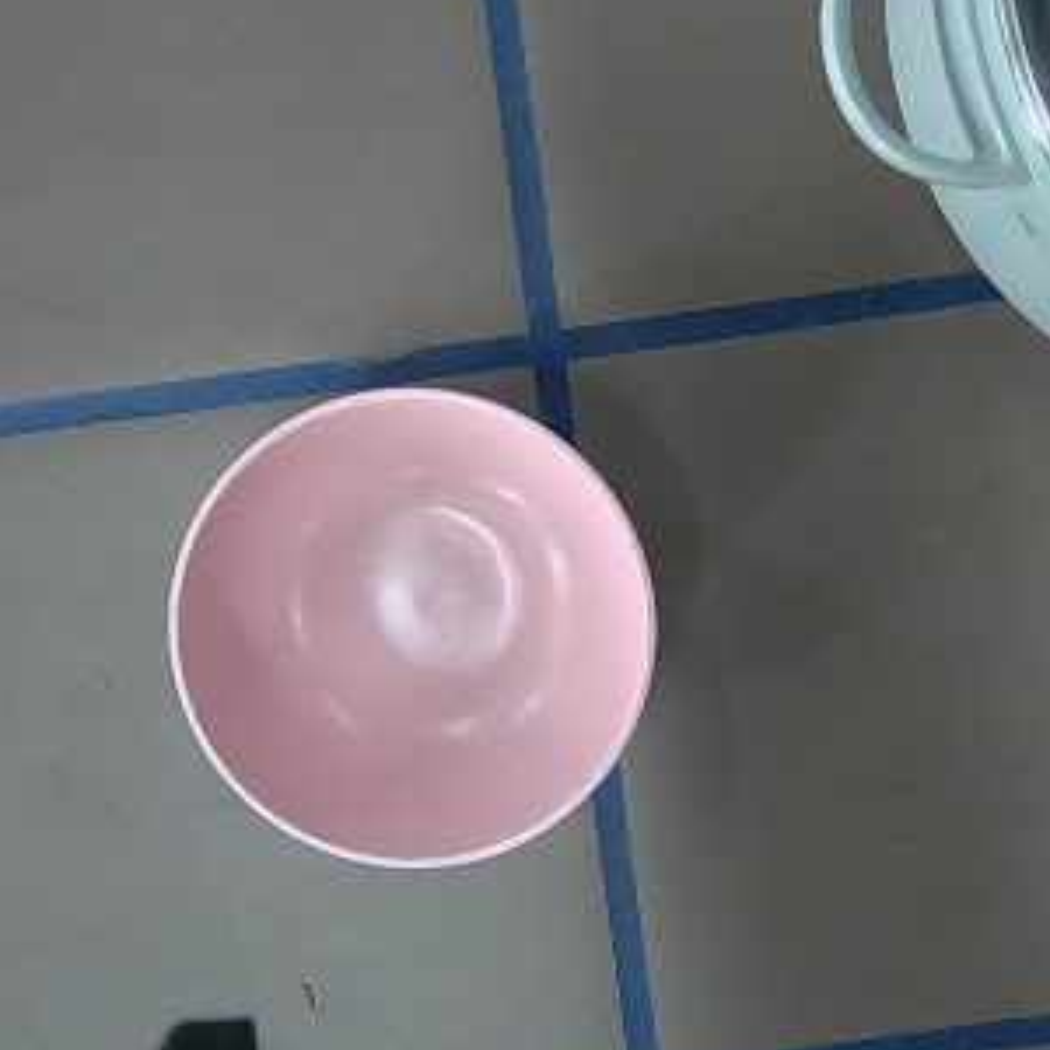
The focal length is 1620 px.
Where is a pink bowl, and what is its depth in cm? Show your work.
Position in the image: (411, 614)
Opposite edges: (169, 628), (652, 628)
Size in the image = 652 − 169 = 483 px
True size ≈ 13.4 cm
Depth = focal length × true size / size in the image = 1620 × 13.4 / 483 = 44.9 cm
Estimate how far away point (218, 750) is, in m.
0.452
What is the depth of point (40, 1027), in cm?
51.6
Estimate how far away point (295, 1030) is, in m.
0.516
